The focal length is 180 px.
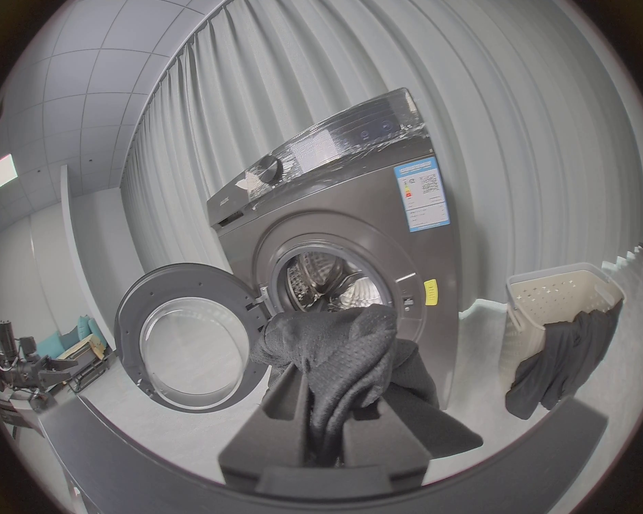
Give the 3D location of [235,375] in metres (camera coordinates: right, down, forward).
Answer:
(-0.256, 0.356, 0.438)

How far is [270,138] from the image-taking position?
0.869m

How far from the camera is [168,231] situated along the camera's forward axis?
5.313 feet

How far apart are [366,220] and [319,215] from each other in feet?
0.315

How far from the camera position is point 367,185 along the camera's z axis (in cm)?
28.6

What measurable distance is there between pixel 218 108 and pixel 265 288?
1.316 meters

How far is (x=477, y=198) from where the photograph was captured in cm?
63.6

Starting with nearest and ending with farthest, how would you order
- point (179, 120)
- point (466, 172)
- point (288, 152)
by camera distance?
point (288, 152), point (466, 172), point (179, 120)

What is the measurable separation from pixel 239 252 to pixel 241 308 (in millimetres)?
160

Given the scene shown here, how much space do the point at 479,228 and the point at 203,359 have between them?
1198mm

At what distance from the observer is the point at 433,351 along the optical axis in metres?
0.336

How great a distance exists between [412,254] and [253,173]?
382 millimetres

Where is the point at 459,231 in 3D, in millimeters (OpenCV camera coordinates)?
(607, -116, 661)

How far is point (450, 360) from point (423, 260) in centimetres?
27.0

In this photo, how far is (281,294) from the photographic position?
1.670 ft

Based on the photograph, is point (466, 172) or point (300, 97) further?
point (300, 97)

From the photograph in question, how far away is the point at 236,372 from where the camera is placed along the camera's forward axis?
43.9 centimetres

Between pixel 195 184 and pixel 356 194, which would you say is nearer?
pixel 356 194

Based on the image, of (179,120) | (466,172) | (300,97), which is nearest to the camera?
(466,172)

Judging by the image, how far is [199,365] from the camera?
38.4 cm

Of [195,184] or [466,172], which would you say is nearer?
[466,172]

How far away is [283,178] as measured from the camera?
0.338 metres

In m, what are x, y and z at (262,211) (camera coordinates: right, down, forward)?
(-0.137, -0.106, 0.397)
